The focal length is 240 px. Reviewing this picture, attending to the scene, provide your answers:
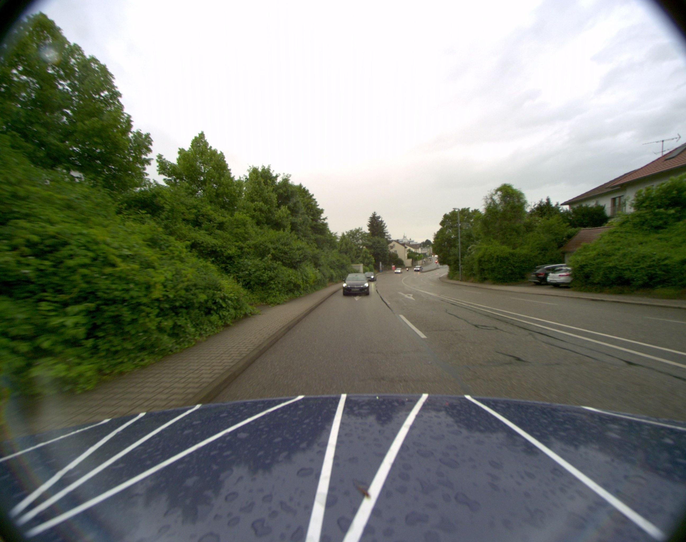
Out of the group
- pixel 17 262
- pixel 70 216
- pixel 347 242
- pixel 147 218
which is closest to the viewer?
pixel 17 262

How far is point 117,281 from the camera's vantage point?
3665 mm

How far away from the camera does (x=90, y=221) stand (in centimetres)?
408

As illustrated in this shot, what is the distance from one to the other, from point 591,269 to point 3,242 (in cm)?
2105

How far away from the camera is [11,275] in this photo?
2923mm

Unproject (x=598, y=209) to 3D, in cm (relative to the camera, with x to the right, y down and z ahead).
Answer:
(2512, -629, 2379)

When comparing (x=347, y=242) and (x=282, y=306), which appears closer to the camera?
(x=282, y=306)

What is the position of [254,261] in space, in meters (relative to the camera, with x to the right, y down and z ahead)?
(-4.77, -0.66, 12.73)

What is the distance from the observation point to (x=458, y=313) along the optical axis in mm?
9558

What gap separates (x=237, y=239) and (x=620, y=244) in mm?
20847

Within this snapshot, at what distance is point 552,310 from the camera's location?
31.8ft

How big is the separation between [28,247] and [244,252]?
953cm

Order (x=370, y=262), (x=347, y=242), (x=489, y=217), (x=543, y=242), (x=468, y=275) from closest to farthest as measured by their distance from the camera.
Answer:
(x=543, y=242)
(x=489, y=217)
(x=468, y=275)
(x=347, y=242)
(x=370, y=262)

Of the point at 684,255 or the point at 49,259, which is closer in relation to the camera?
the point at 49,259

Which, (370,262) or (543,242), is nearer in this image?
(543,242)

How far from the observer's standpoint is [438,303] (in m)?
12.5

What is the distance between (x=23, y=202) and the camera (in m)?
3.58

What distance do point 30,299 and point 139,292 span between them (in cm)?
124

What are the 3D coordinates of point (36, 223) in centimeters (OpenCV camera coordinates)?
(-449, -73, 351)

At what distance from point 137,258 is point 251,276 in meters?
6.92

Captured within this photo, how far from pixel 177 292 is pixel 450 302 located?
12124 millimetres

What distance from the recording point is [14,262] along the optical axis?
3260mm

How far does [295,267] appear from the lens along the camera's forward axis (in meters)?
15.0
